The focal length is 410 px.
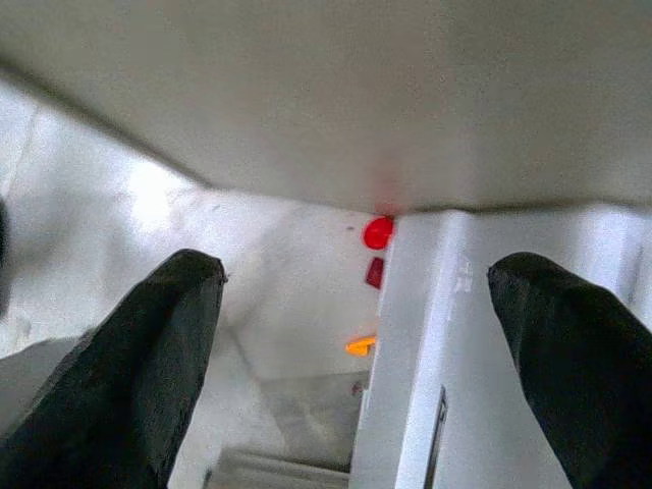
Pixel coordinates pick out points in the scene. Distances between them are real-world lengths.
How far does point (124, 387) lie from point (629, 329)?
3.06 inches

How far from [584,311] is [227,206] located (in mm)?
588

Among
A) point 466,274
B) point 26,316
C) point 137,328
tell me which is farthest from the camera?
point 26,316

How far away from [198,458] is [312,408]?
0.191 m

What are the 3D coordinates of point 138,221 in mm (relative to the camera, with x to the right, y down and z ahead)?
(-277, -29, 614)

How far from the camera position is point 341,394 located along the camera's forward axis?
0.661 m

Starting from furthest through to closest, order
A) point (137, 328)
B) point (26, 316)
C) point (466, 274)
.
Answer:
point (26, 316) → point (466, 274) → point (137, 328)

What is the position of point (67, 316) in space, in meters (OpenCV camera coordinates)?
(-0.378, 0.110, 0.610)

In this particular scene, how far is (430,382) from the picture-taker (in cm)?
35.3

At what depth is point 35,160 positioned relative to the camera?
0.594 metres

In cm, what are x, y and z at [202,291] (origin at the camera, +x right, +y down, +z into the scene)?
(-2.5, 1.0, 8.4)

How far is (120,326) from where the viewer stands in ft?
0.214

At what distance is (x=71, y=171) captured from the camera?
600 millimetres

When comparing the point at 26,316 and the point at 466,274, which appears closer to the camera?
the point at 466,274

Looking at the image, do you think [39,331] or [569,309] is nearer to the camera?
[569,309]

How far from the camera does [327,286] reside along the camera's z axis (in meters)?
0.644

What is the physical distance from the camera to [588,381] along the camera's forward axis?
6.9 centimetres

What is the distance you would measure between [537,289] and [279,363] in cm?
60.5

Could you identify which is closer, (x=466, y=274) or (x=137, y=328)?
(x=137, y=328)

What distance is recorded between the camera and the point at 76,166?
60.1 cm

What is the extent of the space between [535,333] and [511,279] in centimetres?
1.4

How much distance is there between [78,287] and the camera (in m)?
0.610

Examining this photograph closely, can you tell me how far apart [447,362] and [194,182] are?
44.0 centimetres
